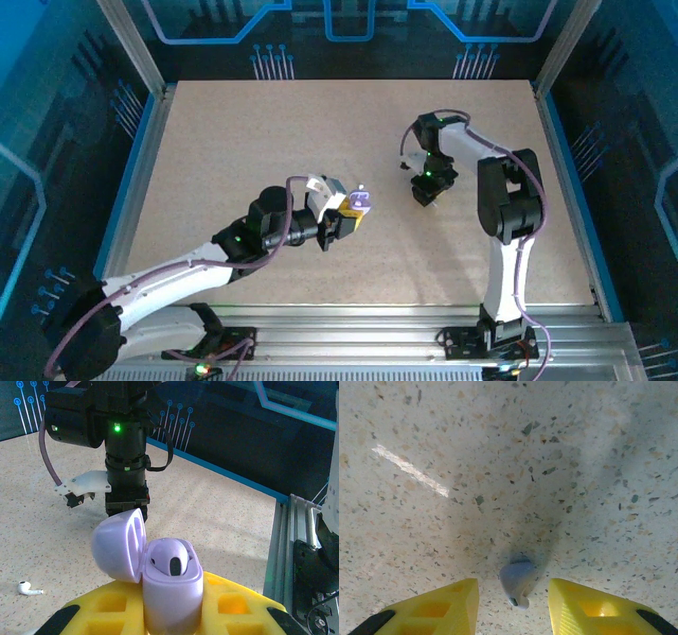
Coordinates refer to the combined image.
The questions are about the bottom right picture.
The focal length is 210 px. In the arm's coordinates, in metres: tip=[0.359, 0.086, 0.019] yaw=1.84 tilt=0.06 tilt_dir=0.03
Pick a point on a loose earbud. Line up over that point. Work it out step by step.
Loose earbud: at (517, 584)
Where the gripper would land: (512, 587)
Gap right in the image ~ 0.002 m
Gap up in the image ~ 0.001 m
Image right, in the arm's axes = (cos(yaw), sin(yaw)) = (cos(1.84), sin(1.84)) = (-0.266, 0.964)
Image up, in the arm's axes = (-sin(yaw), cos(yaw)) = (-0.964, -0.266)
Move = gap right * image right + gap up * image up = 0.002 * (-0.266, 0.964) + 0.001 * (-0.964, -0.266) = (-0.001, 0.002) m
Target = tip + move = (0.359, 0.086) + (-0.001, 0.002) = (0.358, 0.088) m
Distance to move = sqrt((-0.001)**2 + 0.002**2) = 0.002 m
Lined up already (within 0.02 m)? 0.002 < 0.02, so yes
